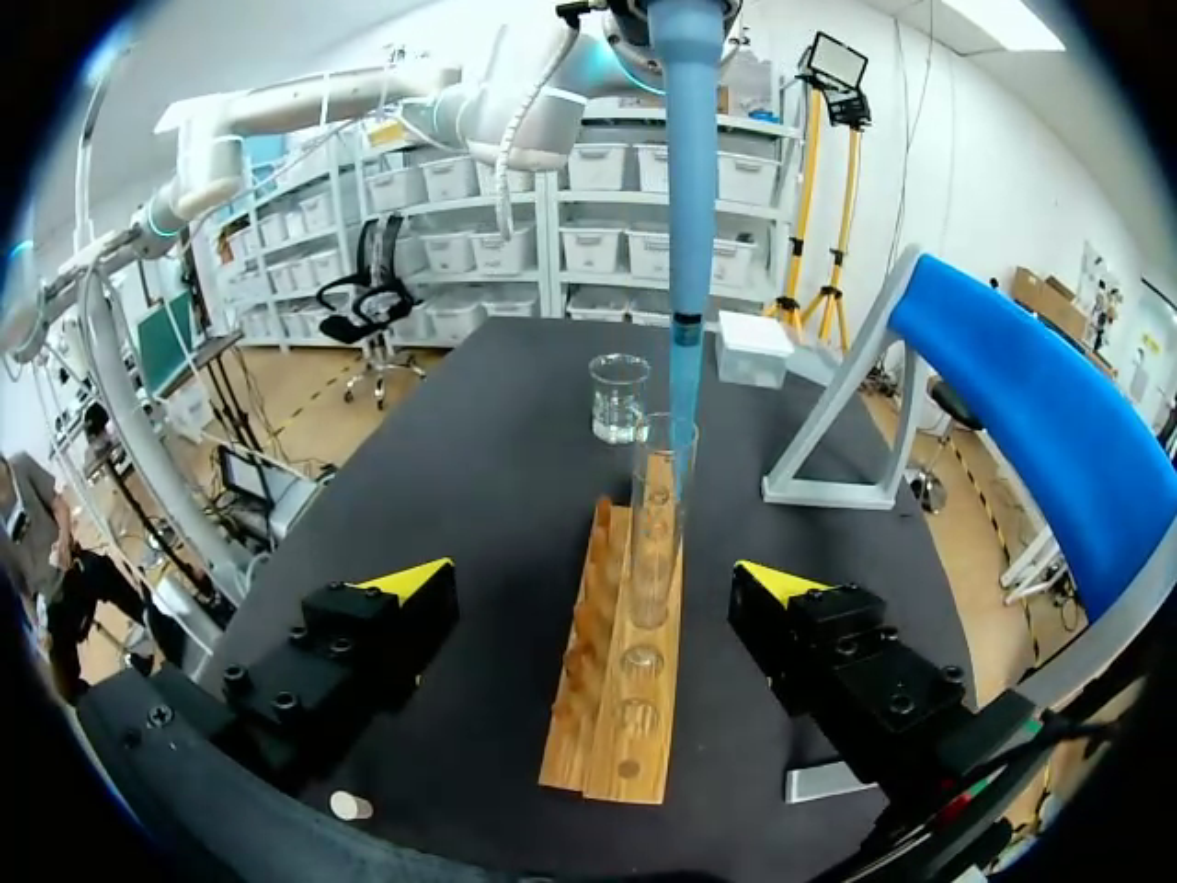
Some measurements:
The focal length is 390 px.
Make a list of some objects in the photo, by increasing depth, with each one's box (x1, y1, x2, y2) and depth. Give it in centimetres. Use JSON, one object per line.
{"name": "glass beaker", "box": [590, 353, 651, 445], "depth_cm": 41.8}
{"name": "white storage bin", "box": [715, 311, 794, 388], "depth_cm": 50.9}
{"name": "white storage bin", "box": [717, 151, 780, 206], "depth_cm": 136.9}
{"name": "white storage bin", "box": [636, 143, 669, 193], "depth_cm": 144.8}
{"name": "white storage bin", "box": [568, 143, 627, 191], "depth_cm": 146.5}
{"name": "white storage bin", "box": [476, 162, 535, 197], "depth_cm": 158.3}
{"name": "white storage bin", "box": [712, 239, 756, 287], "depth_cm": 158.5}
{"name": "white storage bin", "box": [421, 156, 478, 202], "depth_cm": 158.7}
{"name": "white storage bin", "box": [368, 167, 427, 213], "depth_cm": 159.9}
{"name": "white storage bin", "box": [627, 226, 669, 281], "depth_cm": 161.6}
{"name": "black office chair", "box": [316, 213, 425, 410], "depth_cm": 168.8}
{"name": "white storage bin", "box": [561, 221, 623, 274], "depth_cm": 170.2}
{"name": "white storage bin", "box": [471, 224, 535, 276], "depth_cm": 176.2}
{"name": "white storage bin", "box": [419, 230, 474, 274], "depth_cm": 181.8}
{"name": "white storage bin", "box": [427, 287, 486, 342], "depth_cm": 200.6}
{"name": "white storage bin", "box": [568, 289, 631, 322], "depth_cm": 201.4}
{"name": "white storage bin", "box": [484, 285, 539, 318], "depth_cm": 205.5}
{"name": "white storage bin", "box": [629, 291, 671, 327], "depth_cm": 206.7}

